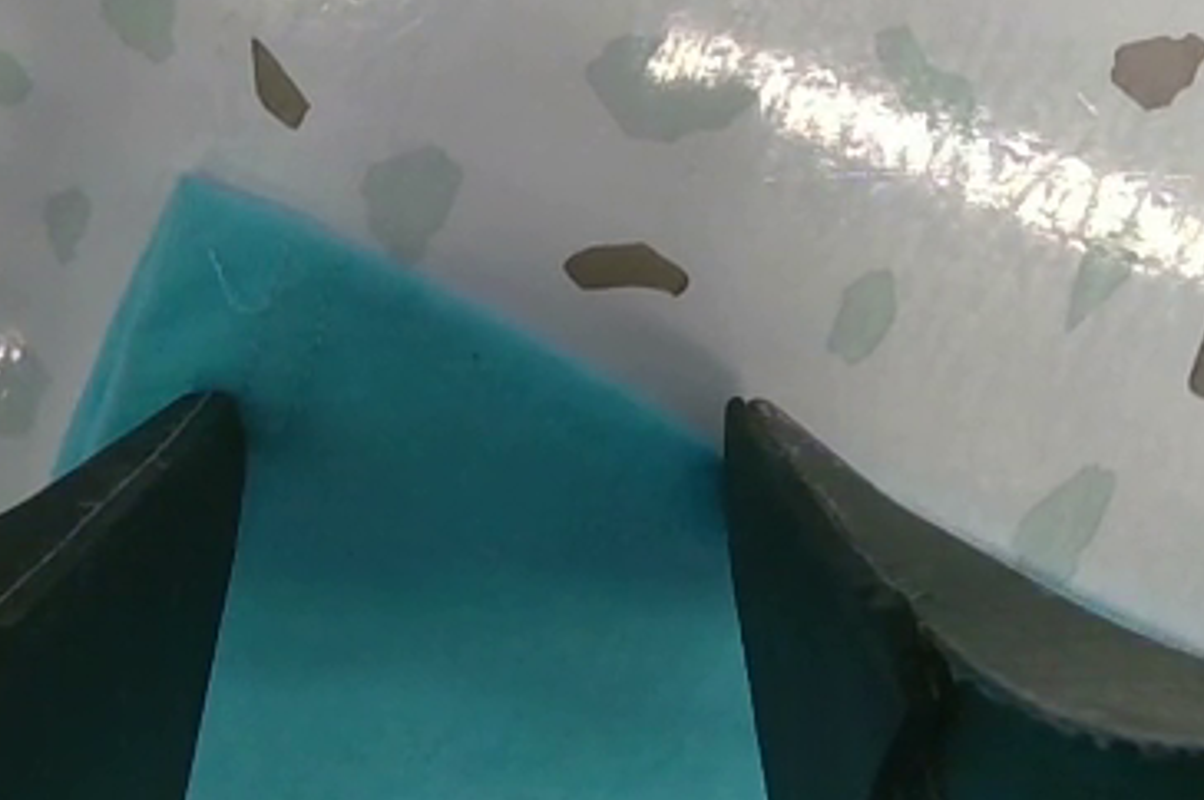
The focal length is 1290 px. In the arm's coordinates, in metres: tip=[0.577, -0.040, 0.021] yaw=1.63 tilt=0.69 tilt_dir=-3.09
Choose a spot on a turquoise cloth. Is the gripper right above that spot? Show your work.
Turquoise cloth: pixel (474, 778)
Where the gripper would land: (480, 411)
Gap right in the picture ≈ -0.001 m
Gap up in the picture ≈ -0.049 m
Picture right, in the arm's axes = (cos(yaw), sin(yaw)) = (cos(1.63), sin(1.63)) = (-0.059, 0.998)
Picture up, in the arm's axes = (-sin(yaw), cos(yaw)) = (-0.998, -0.059)
Move = gap right · picture right + gap up · picture up = -0.001 · (-0.059, 0.998) + (-0.049) · (-0.998, -0.059) = (0.049, 0.002) m
Target = tip + move = (0.577, -0.040) + (0.049, 0.002) = (0.626, -0.038) m
Length of the move = √(0.049² + 0.002²) = 0.049 m
Lined up (within 0.02 m)? 0.049 ≥ 0.02, so no
